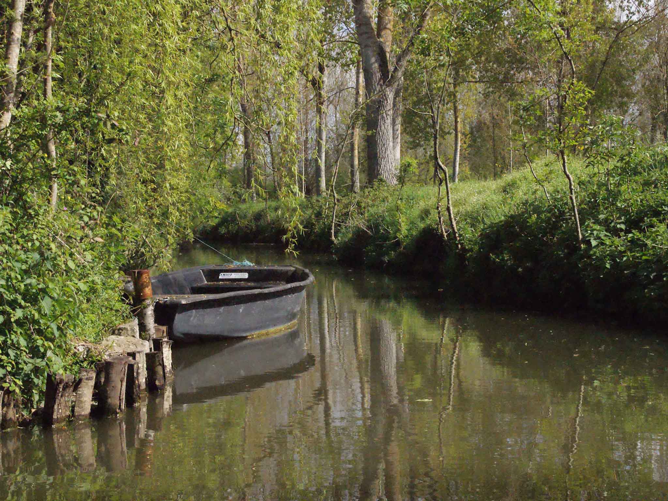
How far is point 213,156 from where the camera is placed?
29.9 ft

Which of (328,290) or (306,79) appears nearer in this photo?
(306,79)

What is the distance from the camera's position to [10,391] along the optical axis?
5855 millimetres

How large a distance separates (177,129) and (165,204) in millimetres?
2167

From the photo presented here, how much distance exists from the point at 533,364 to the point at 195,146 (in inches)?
310

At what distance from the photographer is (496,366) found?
851cm

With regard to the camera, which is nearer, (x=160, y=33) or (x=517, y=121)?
(x=160, y=33)

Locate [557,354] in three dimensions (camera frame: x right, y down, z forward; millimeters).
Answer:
(2887, 1335, 9000)

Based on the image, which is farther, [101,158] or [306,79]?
[306,79]

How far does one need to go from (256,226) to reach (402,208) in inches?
633

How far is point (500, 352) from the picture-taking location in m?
9.26

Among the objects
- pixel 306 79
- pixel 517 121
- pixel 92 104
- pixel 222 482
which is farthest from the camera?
pixel 517 121

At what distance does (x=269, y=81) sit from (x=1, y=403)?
5.00 metres

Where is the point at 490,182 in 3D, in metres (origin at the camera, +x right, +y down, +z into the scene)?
(4.49, -1.96, 20.09)

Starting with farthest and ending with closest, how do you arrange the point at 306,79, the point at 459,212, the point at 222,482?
the point at 459,212, the point at 306,79, the point at 222,482

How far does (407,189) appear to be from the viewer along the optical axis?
70.2 ft

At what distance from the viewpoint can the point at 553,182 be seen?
14.1 metres

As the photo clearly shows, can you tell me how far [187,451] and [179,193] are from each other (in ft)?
23.6

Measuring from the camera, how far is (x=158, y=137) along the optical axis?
1027cm

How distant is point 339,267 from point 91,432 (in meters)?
15.7

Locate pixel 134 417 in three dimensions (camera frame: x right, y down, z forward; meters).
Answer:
(-1.89, 1.58, 6.62)

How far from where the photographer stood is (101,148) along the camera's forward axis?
789 centimetres

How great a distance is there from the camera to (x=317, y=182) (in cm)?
3353
